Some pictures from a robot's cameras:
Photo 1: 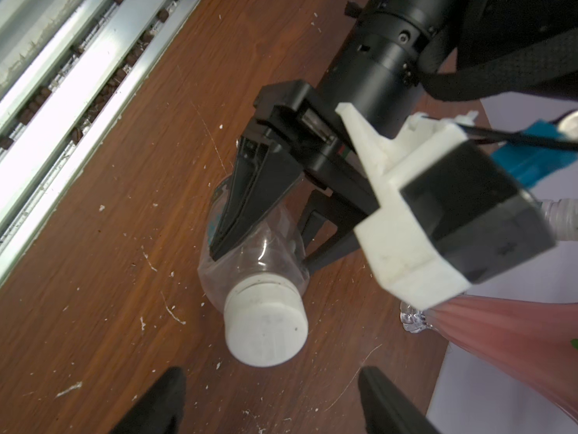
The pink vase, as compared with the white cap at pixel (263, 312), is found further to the right in the image.
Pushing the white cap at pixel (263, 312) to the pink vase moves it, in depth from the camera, farther
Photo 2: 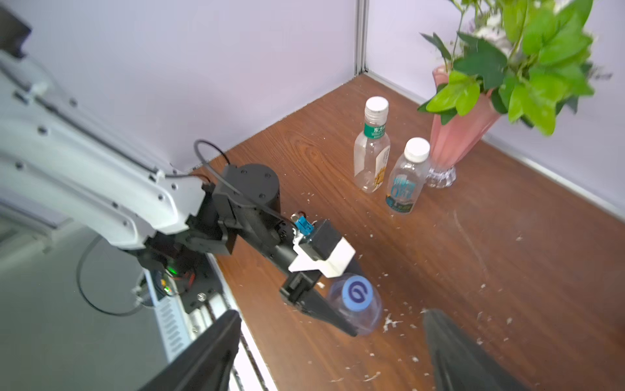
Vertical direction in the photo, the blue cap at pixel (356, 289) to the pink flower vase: up.
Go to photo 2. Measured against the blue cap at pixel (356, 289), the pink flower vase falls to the right in the image.
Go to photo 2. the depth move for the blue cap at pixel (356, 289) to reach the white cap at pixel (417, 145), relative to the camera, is farther
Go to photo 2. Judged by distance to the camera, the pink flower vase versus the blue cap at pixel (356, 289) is farther.
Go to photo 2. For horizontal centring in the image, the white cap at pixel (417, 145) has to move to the left.
